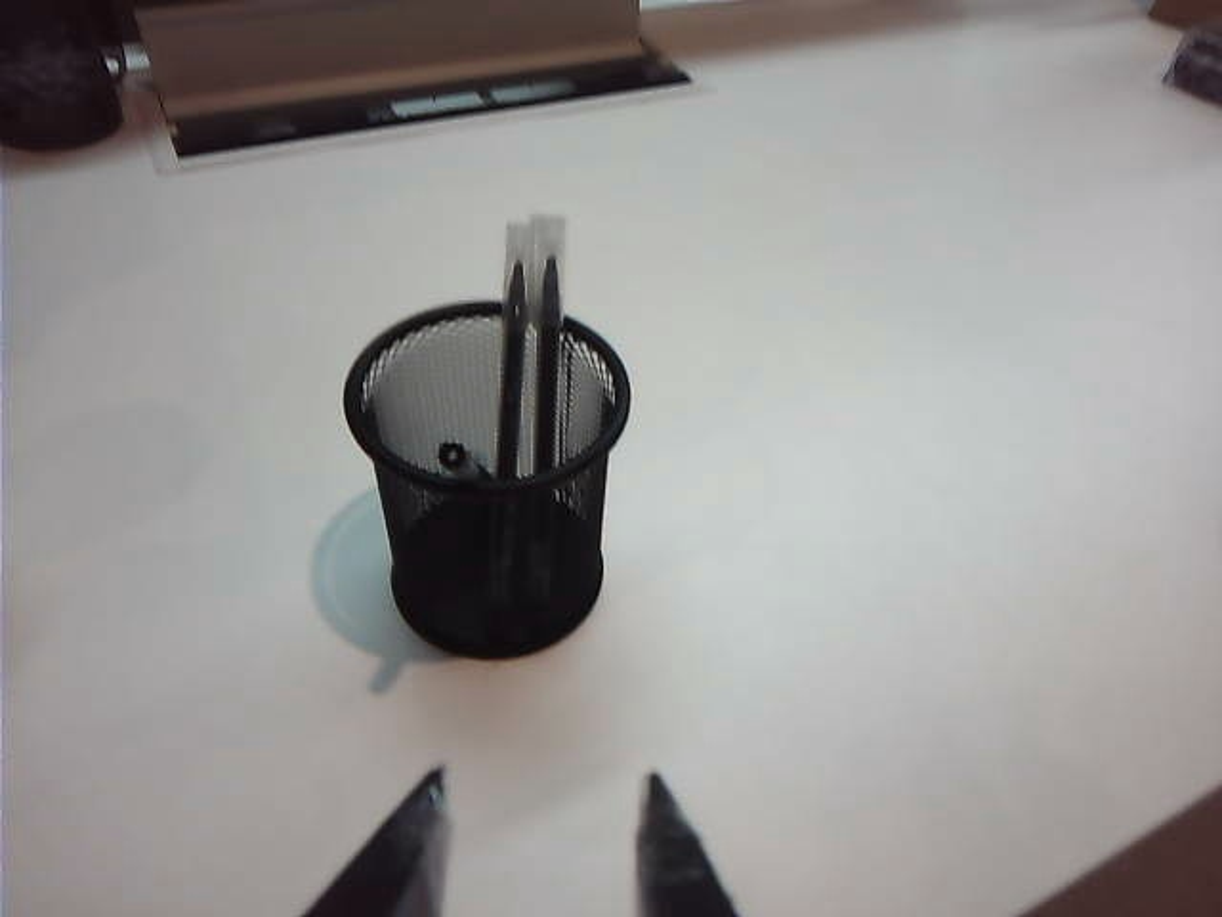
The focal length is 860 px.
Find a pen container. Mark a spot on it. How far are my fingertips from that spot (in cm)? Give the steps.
Where the fingertips would meet: pixel (542, 808), depth ≈ 9.5 cm
Pen container: pixel (493, 553), depth ≈ 28.1 cm
Forward = object depth - fingertip depth = 28.1 - 9.5 = 18.6 cm
Right of the fingertips ≈ -3.4 cm
Down from the fingertips ≈ -0.8 cm
Total distance = √(forward² + right² + down²) = √(18.6² + (-3.4)² + (-0.8)²) = 18.9 cm
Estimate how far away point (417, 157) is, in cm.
57.0
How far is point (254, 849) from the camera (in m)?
0.27
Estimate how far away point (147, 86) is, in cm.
61.1
